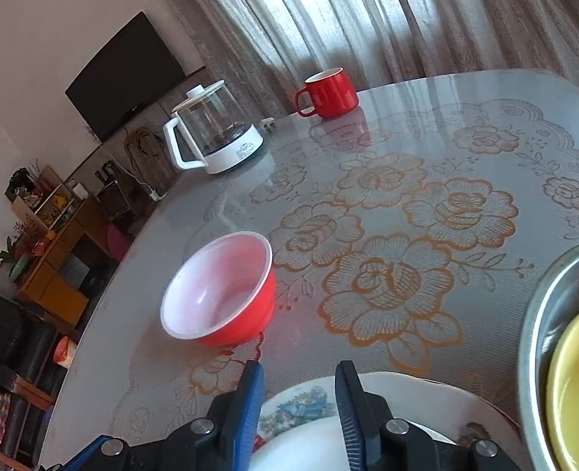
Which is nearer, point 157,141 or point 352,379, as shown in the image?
point 352,379

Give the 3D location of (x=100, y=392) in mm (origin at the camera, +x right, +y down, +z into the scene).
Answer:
(-246, 187, 292)

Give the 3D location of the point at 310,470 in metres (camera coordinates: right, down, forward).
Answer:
(0.011, 0.132, 0.133)

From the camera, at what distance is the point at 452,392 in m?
0.116

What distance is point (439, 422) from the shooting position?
0.111 m

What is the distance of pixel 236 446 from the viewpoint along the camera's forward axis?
2.61 inches

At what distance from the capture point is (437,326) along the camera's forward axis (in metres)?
0.187

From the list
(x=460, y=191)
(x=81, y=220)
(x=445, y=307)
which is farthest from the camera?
(x=81, y=220)

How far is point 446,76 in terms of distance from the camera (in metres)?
0.544

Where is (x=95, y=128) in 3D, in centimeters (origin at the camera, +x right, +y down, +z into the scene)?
(-157.1, -94.9, 200.4)

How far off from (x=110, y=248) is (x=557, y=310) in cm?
299.0

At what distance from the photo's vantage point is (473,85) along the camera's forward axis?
467 mm

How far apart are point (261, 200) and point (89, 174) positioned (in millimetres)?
2720

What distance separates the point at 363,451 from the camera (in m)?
0.063

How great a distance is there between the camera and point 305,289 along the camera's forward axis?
27.0cm

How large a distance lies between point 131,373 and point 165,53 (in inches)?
78.45

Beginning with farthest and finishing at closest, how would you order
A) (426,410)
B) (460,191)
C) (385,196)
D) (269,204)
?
(269,204)
(385,196)
(460,191)
(426,410)

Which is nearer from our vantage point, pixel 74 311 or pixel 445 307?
pixel 445 307

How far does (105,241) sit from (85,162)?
2.653 ft

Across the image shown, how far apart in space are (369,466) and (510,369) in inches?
5.77

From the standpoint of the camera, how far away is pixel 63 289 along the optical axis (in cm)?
207.5

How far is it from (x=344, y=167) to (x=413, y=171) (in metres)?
0.100

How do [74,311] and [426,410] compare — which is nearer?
[426,410]
